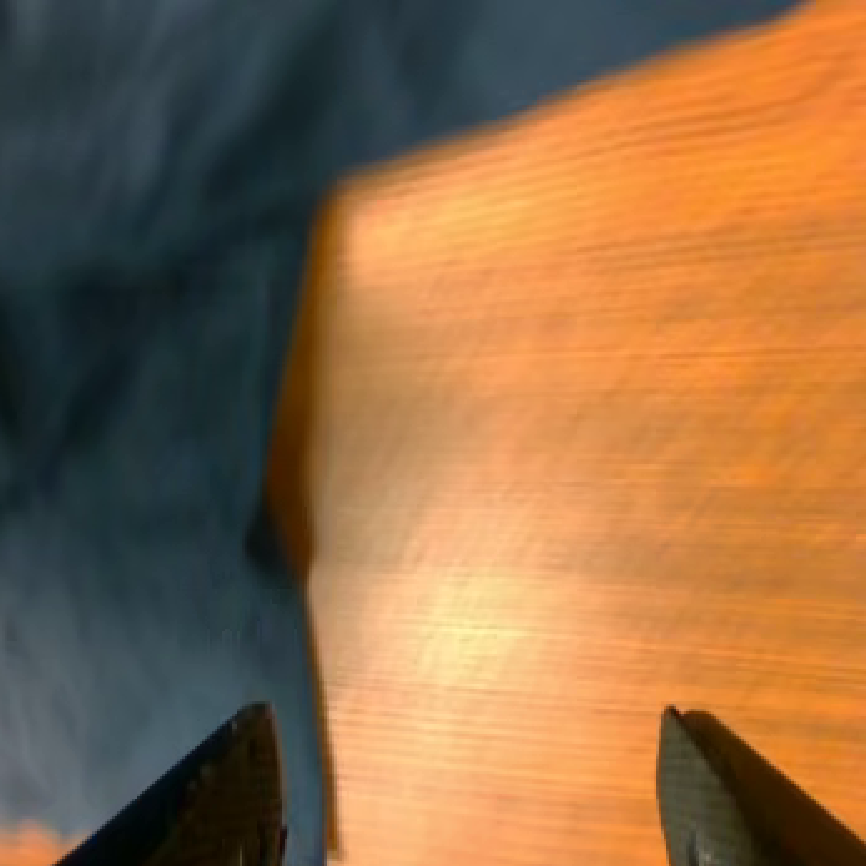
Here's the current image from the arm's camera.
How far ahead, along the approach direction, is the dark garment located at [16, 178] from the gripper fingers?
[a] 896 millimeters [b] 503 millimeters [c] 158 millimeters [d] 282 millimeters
c
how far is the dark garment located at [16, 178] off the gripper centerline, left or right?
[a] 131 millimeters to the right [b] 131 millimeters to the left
b
